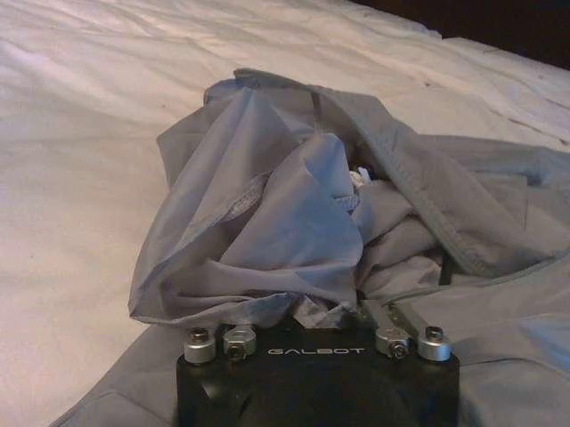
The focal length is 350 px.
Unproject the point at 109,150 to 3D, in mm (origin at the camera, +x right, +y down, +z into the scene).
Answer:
(-147, -56, 289)

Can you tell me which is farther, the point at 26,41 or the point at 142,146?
the point at 26,41

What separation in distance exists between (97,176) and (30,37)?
294 millimetres

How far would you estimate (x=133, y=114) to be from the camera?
353 mm

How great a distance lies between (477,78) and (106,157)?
2.908ft

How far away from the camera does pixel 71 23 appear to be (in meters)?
0.513

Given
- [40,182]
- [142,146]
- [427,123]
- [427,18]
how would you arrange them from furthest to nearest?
[427,18], [427,123], [142,146], [40,182]

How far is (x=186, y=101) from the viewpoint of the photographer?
1.352 ft

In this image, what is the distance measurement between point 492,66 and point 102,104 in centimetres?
104.3

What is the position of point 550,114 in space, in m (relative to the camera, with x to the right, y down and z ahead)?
(0.603, -0.237, 0.794)

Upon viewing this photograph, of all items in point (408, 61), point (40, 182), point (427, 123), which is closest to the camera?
point (40, 182)

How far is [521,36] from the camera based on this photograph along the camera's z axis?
155.9cm

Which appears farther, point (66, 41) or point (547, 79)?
point (547, 79)

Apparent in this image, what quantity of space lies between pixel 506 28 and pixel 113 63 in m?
1.806

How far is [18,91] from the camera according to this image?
0.325m

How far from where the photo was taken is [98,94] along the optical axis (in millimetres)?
366

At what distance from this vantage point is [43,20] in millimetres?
493

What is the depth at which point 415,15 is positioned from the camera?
1811mm

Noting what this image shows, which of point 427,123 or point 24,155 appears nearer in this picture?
point 24,155

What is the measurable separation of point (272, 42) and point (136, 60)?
1.527ft

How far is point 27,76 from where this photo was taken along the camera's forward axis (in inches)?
13.90

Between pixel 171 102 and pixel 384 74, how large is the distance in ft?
2.006

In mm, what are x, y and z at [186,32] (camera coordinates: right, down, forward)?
(-194, -362, 678)
